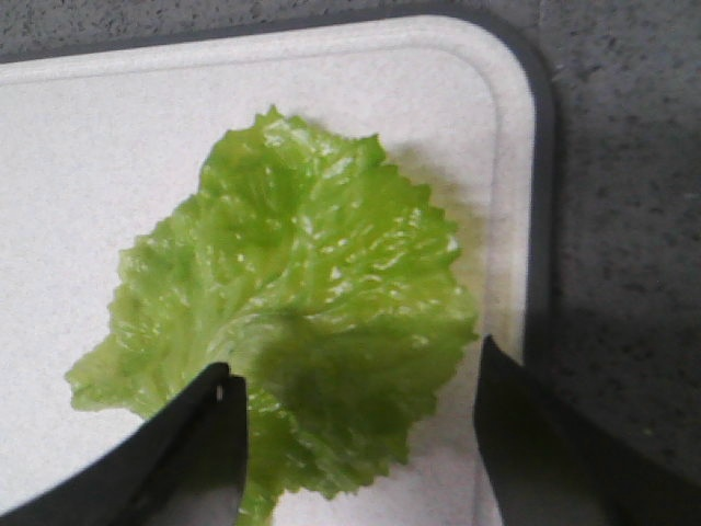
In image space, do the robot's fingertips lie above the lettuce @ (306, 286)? no
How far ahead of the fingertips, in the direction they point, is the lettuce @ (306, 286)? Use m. 0.031
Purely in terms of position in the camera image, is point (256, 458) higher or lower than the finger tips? lower
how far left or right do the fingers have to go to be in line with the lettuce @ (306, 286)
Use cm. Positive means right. -1.4
